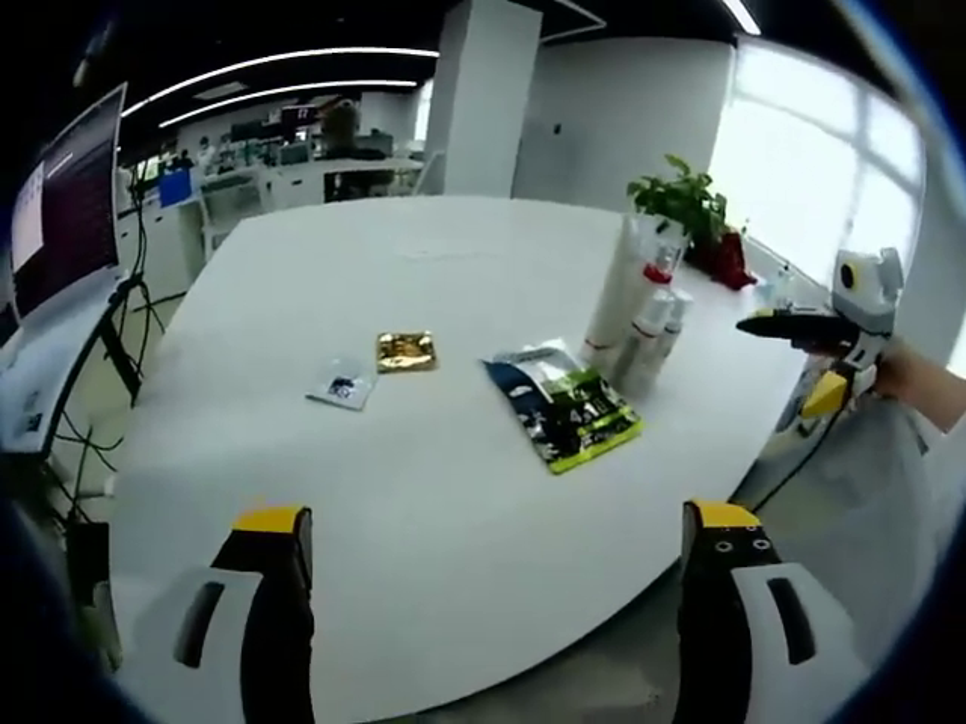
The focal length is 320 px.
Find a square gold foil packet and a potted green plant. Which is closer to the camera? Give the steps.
Square gold foil packet: at (400, 350), depth ≈ 34.8 cm
Potted green plant: at (682, 199), depth ≈ 78.0 cm
Depths: 34.8 < 78.0
Closer to the camera: square gold foil packet
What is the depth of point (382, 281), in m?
0.470
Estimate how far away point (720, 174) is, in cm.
165.9
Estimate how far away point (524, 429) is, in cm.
28.7
